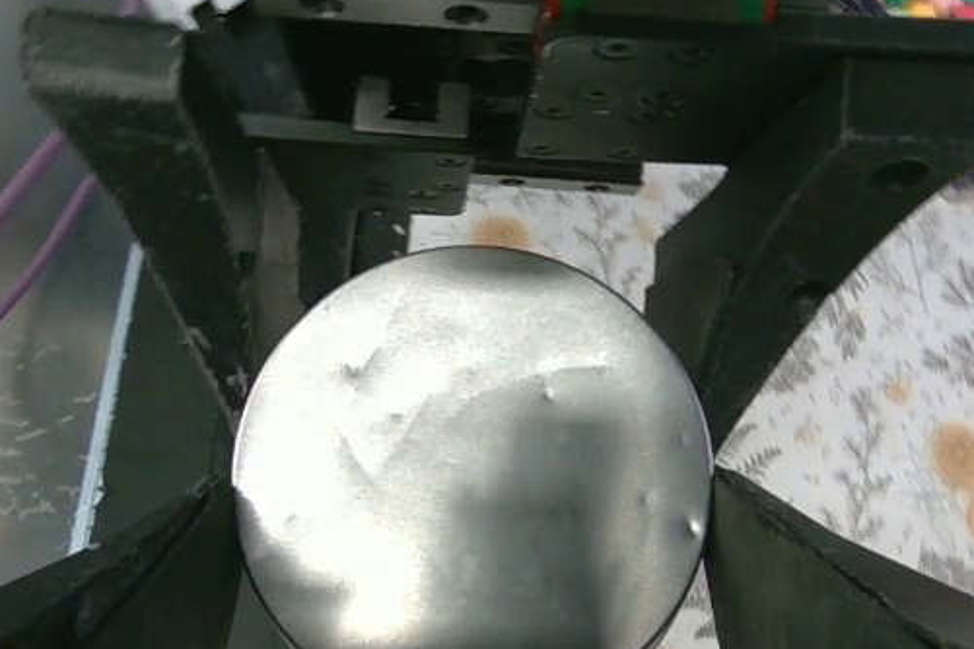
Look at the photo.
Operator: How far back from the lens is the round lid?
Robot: 0.142 m or so.
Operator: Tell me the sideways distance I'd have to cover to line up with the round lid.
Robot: Should be 0.001 m to the right.
